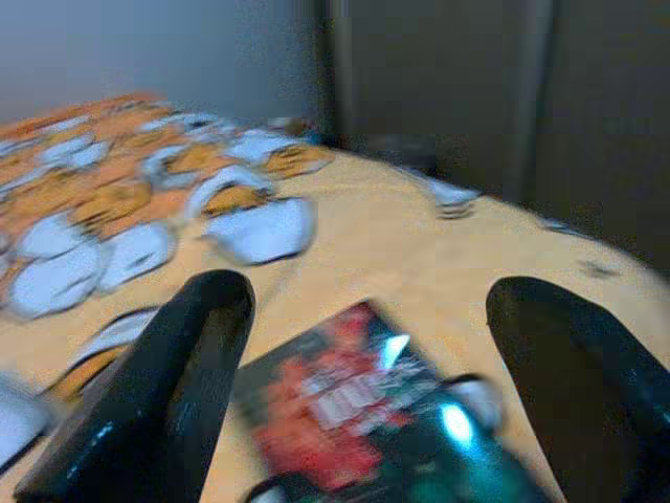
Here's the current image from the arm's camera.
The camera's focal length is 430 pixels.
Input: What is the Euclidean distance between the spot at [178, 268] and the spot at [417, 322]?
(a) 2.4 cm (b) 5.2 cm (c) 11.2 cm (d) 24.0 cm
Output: (d)
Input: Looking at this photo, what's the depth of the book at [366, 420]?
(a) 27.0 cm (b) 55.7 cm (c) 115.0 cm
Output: (a)
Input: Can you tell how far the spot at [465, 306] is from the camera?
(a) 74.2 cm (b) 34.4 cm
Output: (b)
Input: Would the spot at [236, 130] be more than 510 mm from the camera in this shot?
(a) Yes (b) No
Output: (a)
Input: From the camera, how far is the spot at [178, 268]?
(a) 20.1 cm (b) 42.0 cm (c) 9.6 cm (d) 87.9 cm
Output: (b)
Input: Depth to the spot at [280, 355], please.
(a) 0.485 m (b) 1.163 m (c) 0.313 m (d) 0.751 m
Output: (c)
